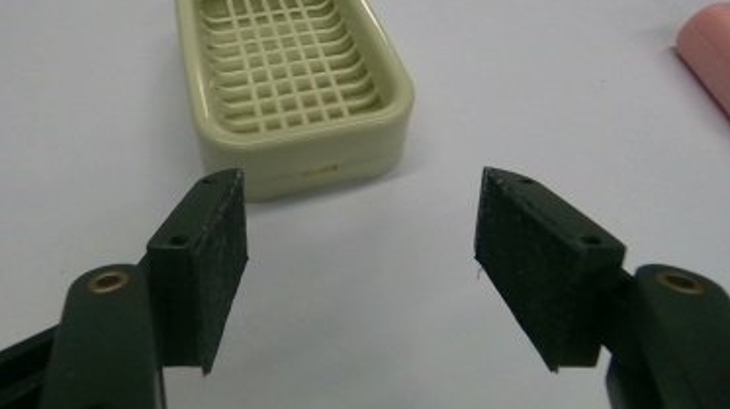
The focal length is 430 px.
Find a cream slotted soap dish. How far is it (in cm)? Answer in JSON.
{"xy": [292, 65], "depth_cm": 19.0}
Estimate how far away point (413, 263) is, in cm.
15.7
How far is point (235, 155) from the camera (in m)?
0.148
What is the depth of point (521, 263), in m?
0.083
